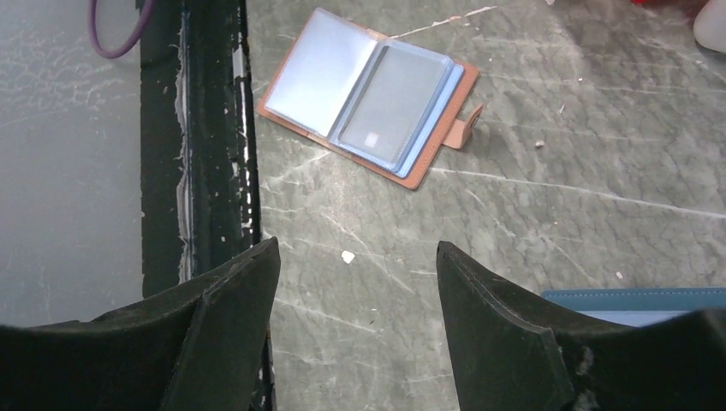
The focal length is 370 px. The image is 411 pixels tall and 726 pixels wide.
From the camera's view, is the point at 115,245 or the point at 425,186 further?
the point at 115,245

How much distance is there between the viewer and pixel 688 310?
0.217 metres

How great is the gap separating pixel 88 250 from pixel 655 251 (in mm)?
470

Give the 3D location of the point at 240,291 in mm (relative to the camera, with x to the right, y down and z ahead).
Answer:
(-37, 25, 105)

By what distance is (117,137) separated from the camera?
372mm

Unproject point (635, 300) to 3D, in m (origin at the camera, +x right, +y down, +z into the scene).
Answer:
(0.163, 0.059, 0.225)

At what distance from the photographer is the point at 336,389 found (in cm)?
27.1

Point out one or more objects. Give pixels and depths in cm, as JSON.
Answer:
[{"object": "card holder", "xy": [369, 94], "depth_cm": 29.0}]

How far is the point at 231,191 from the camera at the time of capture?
12.78 inches

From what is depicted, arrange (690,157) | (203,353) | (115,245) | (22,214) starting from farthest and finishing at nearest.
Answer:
(22,214) → (115,245) → (690,157) → (203,353)

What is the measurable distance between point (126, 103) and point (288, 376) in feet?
1.033

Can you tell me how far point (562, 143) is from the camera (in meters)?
0.254

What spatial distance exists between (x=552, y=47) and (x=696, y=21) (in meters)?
0.081

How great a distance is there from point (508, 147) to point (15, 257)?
0.497 m

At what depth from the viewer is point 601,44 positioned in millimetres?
258

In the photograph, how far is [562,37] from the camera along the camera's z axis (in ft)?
0.875

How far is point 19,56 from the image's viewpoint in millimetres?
444

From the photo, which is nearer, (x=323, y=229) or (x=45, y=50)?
(x=323, y=229)
